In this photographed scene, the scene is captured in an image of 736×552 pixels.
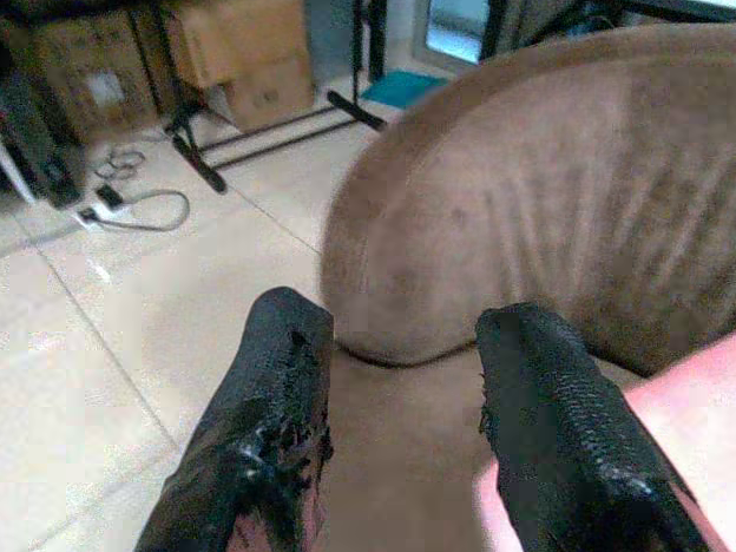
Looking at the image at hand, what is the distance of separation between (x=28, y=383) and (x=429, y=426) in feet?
3.031

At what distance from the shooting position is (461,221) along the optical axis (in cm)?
50.7

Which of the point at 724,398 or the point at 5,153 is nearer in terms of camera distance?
the point at 724,398

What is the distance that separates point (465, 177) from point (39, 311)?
111.4 cm

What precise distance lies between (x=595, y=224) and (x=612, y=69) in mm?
166

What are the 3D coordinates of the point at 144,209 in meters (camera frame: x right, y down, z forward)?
(-0.664, -0.198, 1.413)

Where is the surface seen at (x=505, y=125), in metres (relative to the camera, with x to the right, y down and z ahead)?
(0.144, -0.158, 0.498)

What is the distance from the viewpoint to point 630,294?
552 millimetres

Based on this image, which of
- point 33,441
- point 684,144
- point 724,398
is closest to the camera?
point 724,398

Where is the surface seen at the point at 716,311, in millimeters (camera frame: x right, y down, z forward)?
(374, 39, 510)

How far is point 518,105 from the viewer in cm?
50.0

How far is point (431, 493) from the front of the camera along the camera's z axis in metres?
0.470

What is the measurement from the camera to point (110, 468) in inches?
34.98

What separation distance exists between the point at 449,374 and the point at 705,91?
40.5 centimetres

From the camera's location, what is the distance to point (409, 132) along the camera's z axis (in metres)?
0.508

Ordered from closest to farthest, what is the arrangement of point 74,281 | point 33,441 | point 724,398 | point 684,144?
point 724,398 < point 684,144 < point 33,441 < point 74,281

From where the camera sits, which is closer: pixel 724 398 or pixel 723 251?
pixel 724 398

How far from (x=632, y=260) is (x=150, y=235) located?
3.980ft

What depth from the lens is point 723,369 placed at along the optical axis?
13.67 inches

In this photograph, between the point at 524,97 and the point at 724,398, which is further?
the point at 524,97

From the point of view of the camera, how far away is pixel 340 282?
0.524 metres

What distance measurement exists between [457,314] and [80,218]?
1.180 m

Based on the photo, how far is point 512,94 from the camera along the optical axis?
0.501 meters
